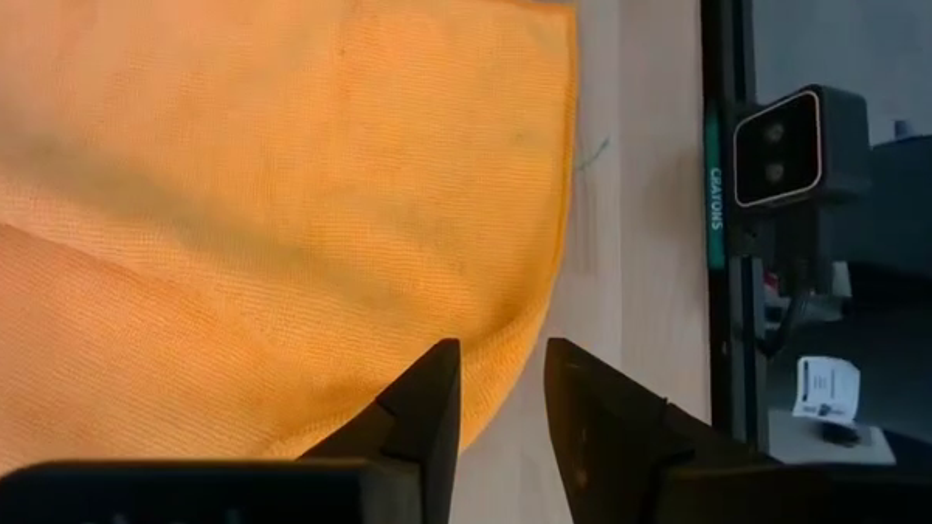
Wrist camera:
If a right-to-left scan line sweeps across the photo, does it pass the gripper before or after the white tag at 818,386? after
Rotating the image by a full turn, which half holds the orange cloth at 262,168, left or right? left
